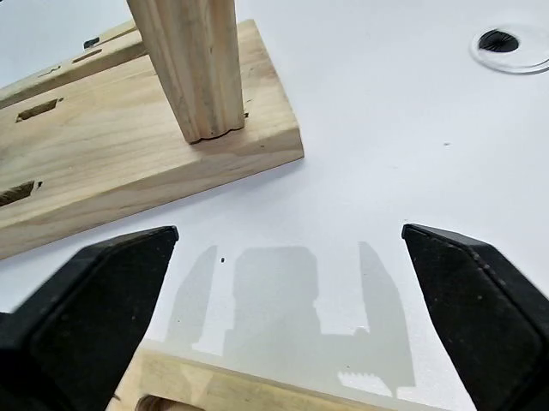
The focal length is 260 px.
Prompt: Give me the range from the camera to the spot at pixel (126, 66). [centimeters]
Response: 21 centimeters.

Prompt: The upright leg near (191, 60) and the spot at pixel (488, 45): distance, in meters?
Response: 0.21 meters.

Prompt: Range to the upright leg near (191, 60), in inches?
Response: 5 inches.

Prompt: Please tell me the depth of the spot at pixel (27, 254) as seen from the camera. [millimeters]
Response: 165 millimeters.

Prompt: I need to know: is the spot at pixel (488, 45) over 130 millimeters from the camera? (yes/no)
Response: Yes.

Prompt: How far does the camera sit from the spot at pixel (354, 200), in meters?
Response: 0.15 meters.

